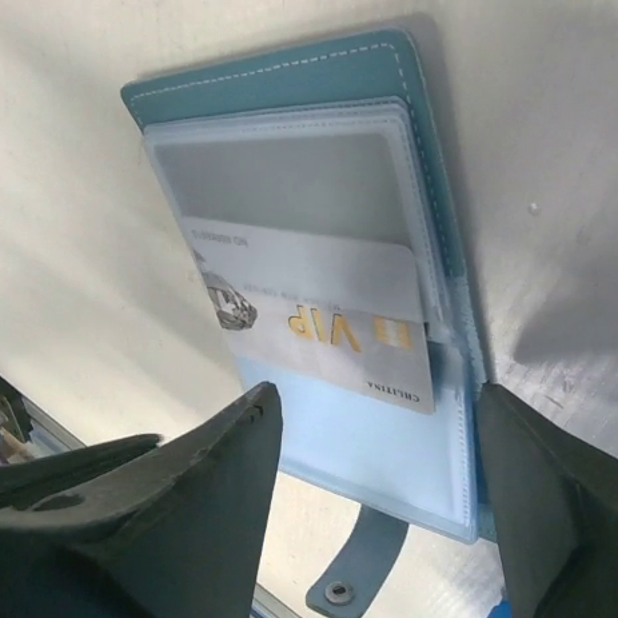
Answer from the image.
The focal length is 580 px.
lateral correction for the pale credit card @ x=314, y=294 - left
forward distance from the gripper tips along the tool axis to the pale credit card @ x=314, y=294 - 3.2 centimetres
